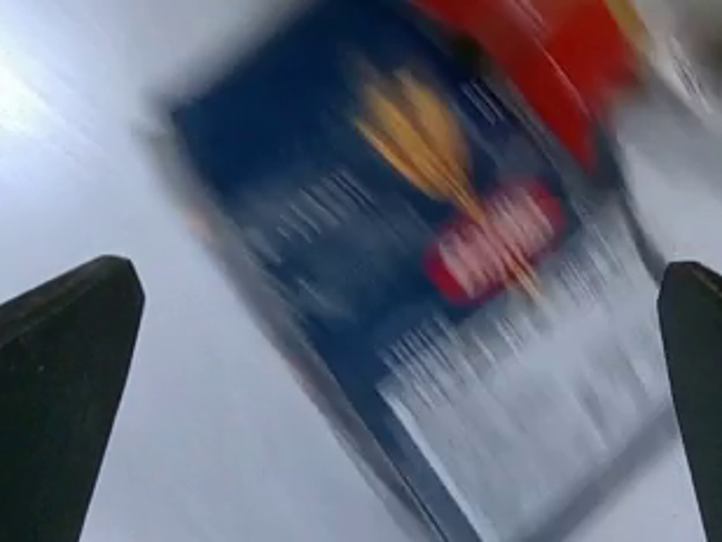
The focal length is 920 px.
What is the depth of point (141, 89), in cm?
35.1
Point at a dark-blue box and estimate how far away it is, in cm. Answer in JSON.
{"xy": [449, 283], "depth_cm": 30.3}
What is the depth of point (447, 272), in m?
0.304
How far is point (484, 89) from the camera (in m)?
0.322
